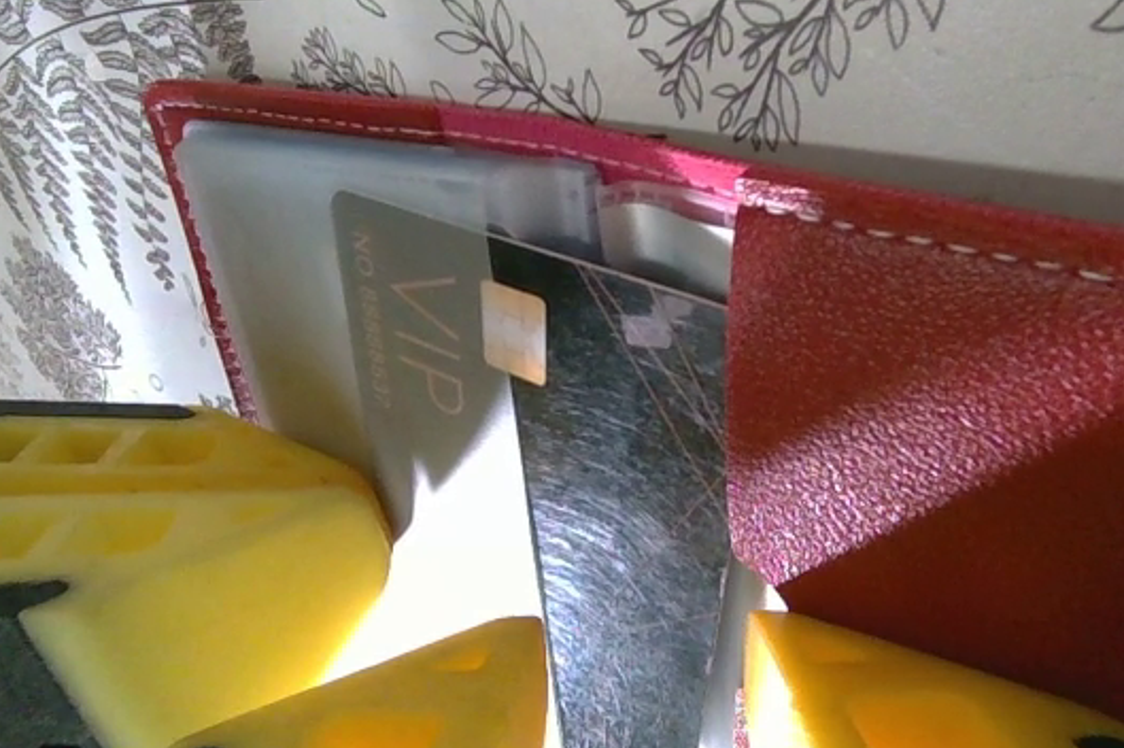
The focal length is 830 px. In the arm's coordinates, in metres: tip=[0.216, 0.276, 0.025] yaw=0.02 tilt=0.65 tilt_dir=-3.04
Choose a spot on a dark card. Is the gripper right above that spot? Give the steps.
Dark card: pixel (619, 508)
Spot straight below the gripper: (676, 622)
Gap right in the image ~ -0.008 m
Gap up in the image ~ 0.013 m
Image right, in the arm's axes = (cos(yaw), sin(yaw)) = (cos(0.02), sin(0.02)) = (1.000, 0.020)
Image up, in the arm's axes = (-sin(yaw), cos(yaw)) = (-0.020, 1.000)
Move = gap right * image right + gap up * image up = -0.008 * (1.000, 0.020) + 0.013 * (-0.020, 1.000) = (-0.008, 0.013) m
New position = tip + move = (0.216, 0.276) + (-0.008, 0.013) = (0.208, 0.289) m
Length of the move = sqrt((-0.008)**2 + 0.013**2) = 0.015 m
Lined up (within 0.02 m)? 0.015 < 0.02, so yes
